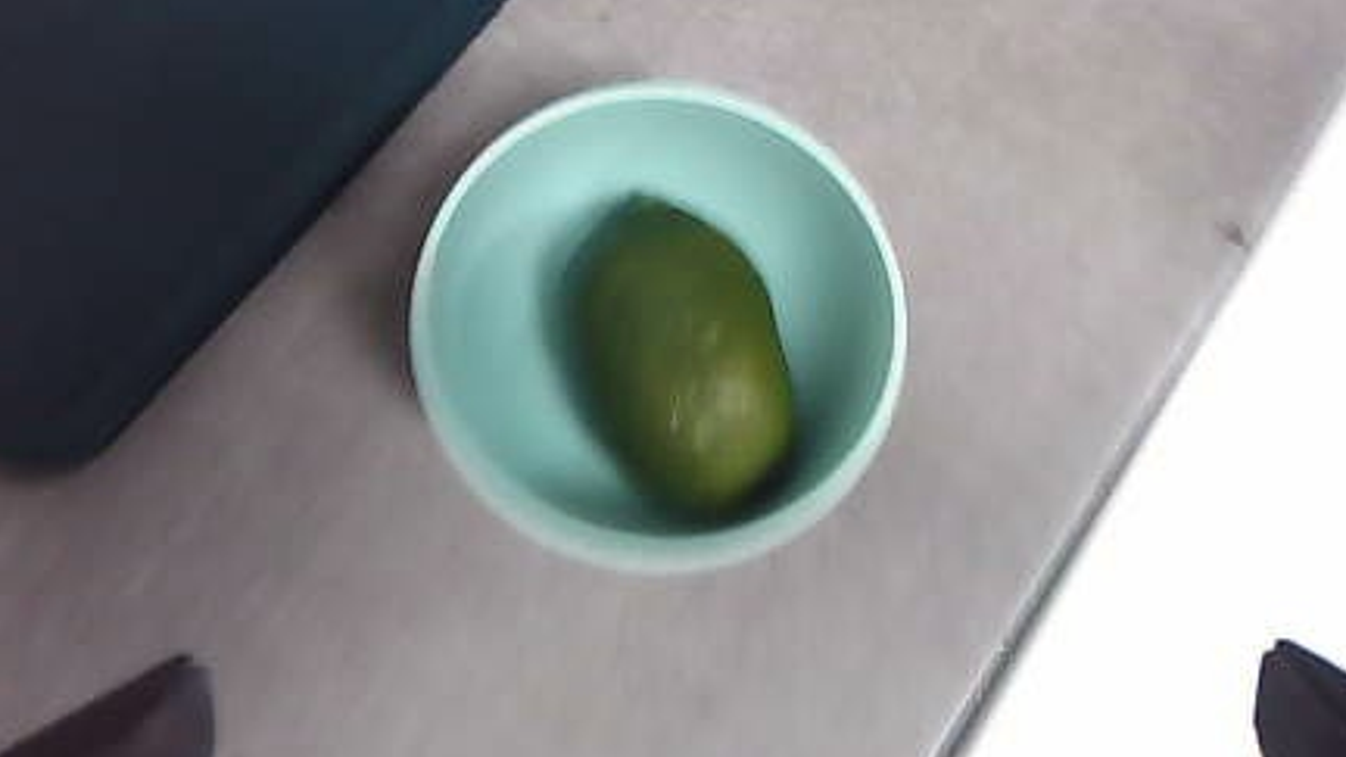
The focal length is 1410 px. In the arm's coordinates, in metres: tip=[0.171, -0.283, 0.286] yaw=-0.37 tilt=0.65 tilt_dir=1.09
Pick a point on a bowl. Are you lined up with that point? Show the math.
Bowl: at (830, 347)
Spot straight below the gripper: (671, 738)
Gap right in the picture ≈ 0.039 m
Gap up in the picture ≈ 0.098 m
Picture right, in the arm's axes = (cos(yaw), sin(yaw)) = (cos(-0.37), sin(-0.37)) = (0.932, -0.362)
Picture up, in the arm's axes = (-sin(yaw), cos(yaw)) = (0.362, 0.932)
Move = gap right · picture right + gap up · picture up = 0.039 · (0.932, -0.362) + 0.098 · (0.362, 0.932) = (0.072, 0.077) m
New position = tip + move = (0.171, -0.283) + (0.072, 0.077) = (0.243, -0.206) m
Length of the move = √(0.072² + 0.077²) = 0.105 m
Lined up (within 0.02 m)? 0.105 ≥ 0.02, so no
